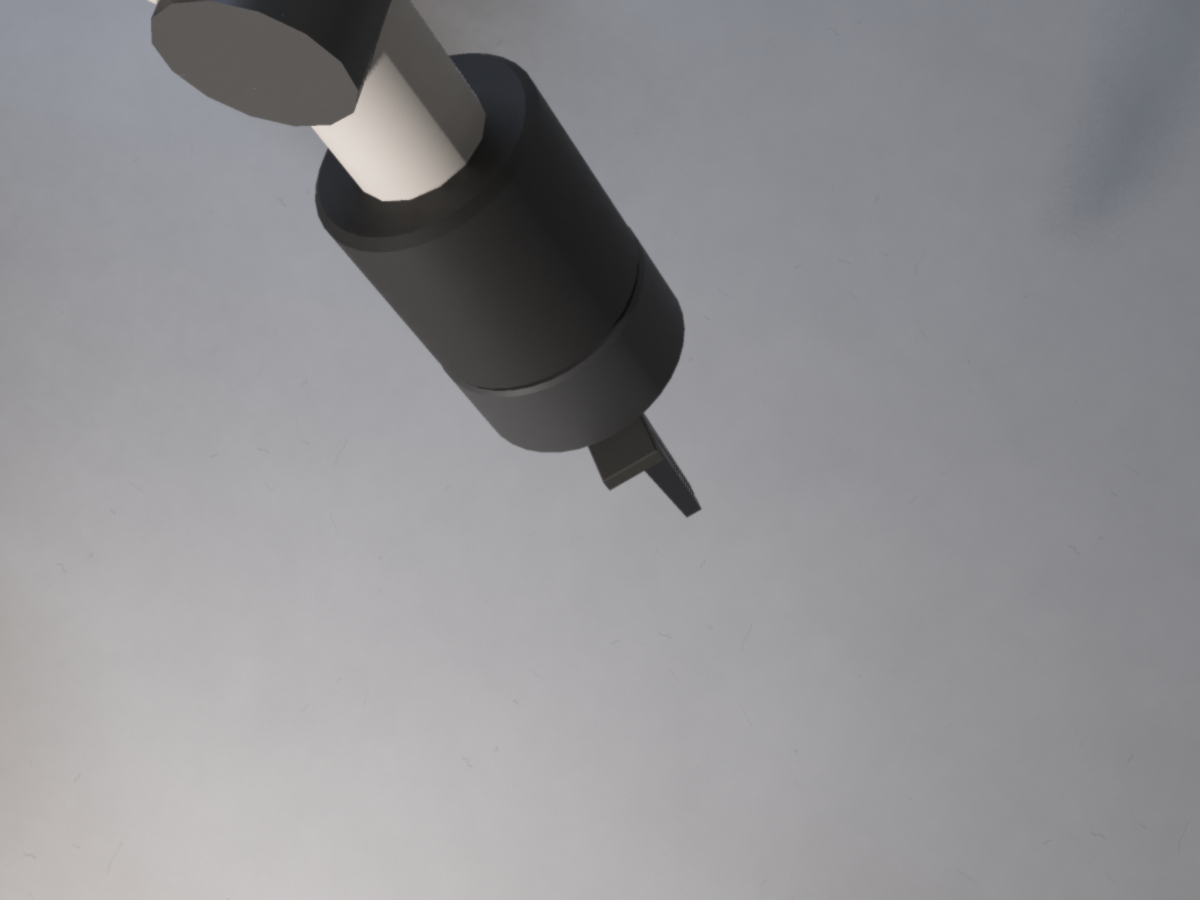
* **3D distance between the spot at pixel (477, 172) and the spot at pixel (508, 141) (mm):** 13
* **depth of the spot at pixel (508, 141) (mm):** 528
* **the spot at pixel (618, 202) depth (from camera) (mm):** 937
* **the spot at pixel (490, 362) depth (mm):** 569
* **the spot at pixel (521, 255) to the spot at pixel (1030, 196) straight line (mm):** 471
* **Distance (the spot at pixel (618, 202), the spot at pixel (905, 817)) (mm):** 330
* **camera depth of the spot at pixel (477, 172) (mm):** 527
